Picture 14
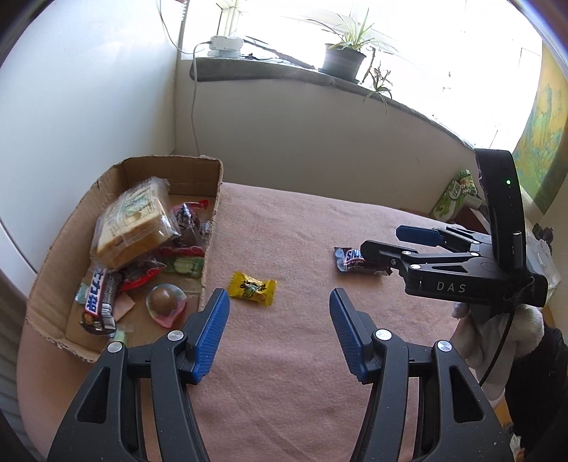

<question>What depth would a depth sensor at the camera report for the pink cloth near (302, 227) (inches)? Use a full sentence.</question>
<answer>The camera depth at the pink cloth near (302, 227) is 12.0 inches.</answer>
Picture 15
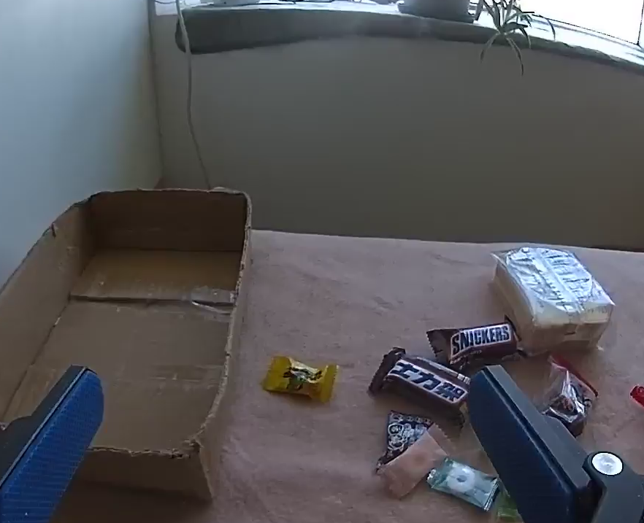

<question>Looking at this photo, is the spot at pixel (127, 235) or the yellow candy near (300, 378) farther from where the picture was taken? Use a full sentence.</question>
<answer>Comparing how far the spot at pixel (127, 235) and the yellow candy near (300, 378) are from the camera, the farther is the spot at pixel (127, 235).</answer>
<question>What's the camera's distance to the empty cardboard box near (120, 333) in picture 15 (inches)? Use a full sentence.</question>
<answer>The distance from the camera to the empty cardboard box near (120, 333) in picture 15 is 12.7 inches.</answer>
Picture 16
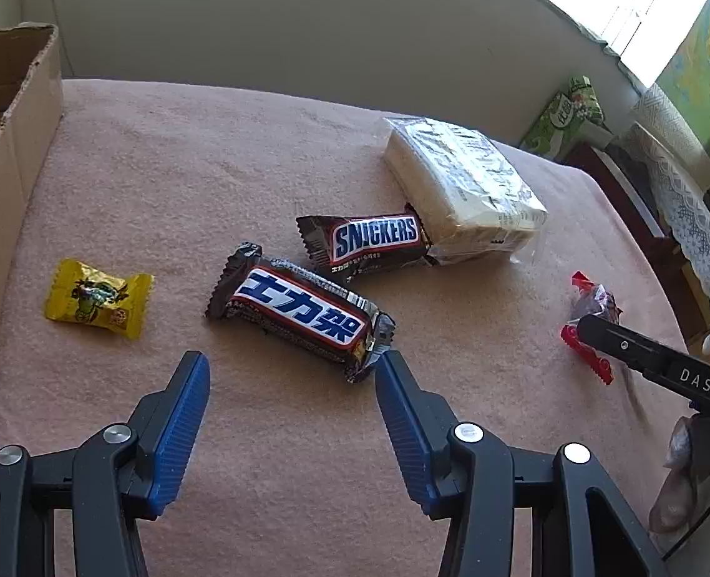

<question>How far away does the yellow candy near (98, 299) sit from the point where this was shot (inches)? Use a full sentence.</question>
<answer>From the viewpoint of this photo, the yellow candy near (98, 299) is 5.1 inches away.</answer>
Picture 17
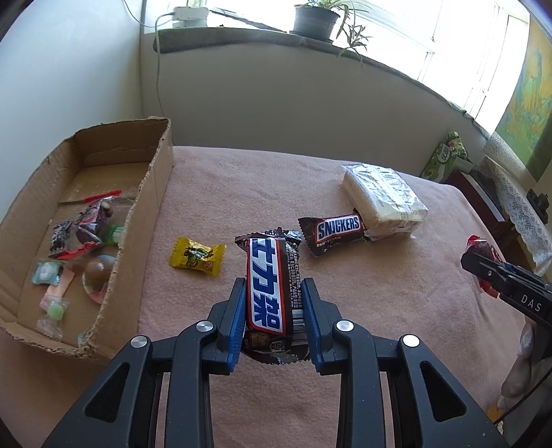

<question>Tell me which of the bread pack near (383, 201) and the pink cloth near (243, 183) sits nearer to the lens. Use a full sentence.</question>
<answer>Depth-wise, of the bread pack near (383, 201) and the pink cloth near (243, 183), the nearer is the bread pack.</answer>
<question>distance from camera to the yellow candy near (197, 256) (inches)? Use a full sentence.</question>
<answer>From the lens, the yellow candy near (197, 256) is about 6.9 inches away.</answer>
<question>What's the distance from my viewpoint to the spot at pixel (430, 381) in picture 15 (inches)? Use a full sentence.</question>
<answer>The camera sees the spot at pixel (430, 381) in picture 15 at a depth of 11.4 inches.</answer>
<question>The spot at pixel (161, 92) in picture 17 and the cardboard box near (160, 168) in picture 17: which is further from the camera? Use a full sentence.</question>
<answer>Given the spot at pixel (161, 92) in picture 17 and the cardboard box near (160, 168) in picture 17, the farther one from the lens is the spot at pixel (161, 92) in picture 17.</answer>
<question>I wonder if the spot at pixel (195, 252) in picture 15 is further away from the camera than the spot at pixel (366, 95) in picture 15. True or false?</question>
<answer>false</answer>
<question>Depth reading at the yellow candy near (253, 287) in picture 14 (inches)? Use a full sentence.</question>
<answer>The camera sees the yellow candy near (253, 287) in picture 14 at a depth of 8.6 inches.</answer>
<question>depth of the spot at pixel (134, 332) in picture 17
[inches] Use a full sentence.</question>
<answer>The distance from the camera to the spot at pixel (134, 332) in picture 17 is 4.7 inches.</answer>
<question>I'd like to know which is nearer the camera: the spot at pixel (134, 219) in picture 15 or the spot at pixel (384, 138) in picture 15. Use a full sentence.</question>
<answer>Between the spot at pixel (134, 219) in picture 15 and the spot at pixel (384, 138) in picture 15, the one that comes first in depth is the spot at pixel (134, 219) in picture 15.</answer>
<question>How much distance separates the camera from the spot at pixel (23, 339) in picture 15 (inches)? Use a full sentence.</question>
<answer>The camera is separated from the spot at pixel (23, 339) in picture 15 by 10.9 inches.</answer>
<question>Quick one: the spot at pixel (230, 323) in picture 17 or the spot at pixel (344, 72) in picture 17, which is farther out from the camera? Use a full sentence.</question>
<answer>Of the spot at pixel (344, 72) in picture 17 and the spot at pixel (230, 323) in picture 17, the more distant from the viewpoint is the spot at pixel (344, 72) in picture 17.</answer>
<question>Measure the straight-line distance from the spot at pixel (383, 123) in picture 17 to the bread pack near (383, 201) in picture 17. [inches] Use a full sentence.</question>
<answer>From the spot at pixel (383, 123) in picture 17 to the bread pack near (383, 201) in picture 17 it is 25.2 inches.</answer>
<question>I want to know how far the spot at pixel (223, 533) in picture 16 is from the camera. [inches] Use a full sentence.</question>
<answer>The estimated depth of the spot at pixel (223, 533) in picture 16 from the camera is 4.4 inches.</answer>
